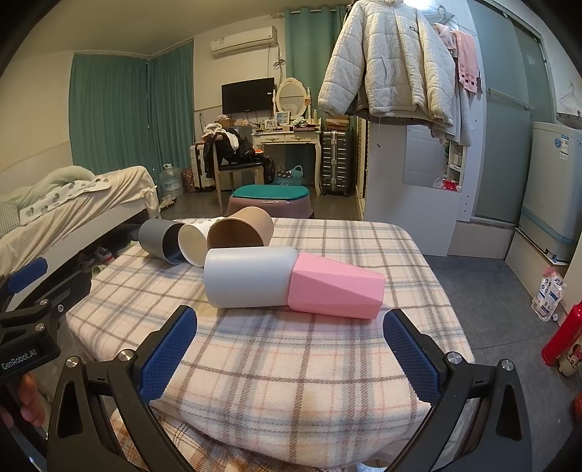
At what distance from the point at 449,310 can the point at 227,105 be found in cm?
317.1

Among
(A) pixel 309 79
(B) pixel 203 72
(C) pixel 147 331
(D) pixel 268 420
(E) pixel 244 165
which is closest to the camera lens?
(D) pixel 268 420

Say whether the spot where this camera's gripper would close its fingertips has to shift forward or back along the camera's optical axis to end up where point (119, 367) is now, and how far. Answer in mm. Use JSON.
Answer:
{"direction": "back", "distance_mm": 77}

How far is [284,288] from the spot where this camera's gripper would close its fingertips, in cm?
10.0

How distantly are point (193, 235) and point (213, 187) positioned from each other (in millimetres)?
2716

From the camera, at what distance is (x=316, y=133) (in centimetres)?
213.5

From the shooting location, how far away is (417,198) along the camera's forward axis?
1.108 meters

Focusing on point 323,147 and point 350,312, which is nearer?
point 350,312

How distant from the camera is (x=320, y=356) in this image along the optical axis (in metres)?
0.195

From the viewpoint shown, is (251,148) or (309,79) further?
(309,79)

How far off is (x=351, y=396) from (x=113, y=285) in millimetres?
383

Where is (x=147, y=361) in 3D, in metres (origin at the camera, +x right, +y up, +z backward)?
(-0.052, -0.043, -0.061)

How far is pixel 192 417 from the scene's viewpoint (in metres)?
0.135

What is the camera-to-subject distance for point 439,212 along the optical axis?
3.641 feet

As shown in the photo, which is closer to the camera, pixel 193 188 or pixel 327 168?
pixel 327 168

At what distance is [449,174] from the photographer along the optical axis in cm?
236.0

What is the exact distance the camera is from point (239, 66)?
2.235 meters

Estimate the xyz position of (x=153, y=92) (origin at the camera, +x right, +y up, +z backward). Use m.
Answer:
(-2.341, 2.575, -2.622)

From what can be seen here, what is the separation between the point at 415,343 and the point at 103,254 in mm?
1848

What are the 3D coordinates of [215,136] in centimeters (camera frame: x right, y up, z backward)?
(-63.5, 90.1, -165.5)

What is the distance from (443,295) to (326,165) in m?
2.218

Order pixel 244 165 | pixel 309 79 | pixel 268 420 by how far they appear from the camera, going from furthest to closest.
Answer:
pixel 309 79, pixel 244 165, pixel 268 420

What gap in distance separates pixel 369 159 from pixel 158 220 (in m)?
1.067

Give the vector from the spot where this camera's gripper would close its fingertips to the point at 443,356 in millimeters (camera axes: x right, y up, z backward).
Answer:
(57, -6, 67)

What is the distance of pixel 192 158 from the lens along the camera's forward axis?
8.631ft

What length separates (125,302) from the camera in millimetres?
256

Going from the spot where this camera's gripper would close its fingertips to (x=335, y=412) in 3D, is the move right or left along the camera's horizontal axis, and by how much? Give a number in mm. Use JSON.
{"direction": "right", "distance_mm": 35}
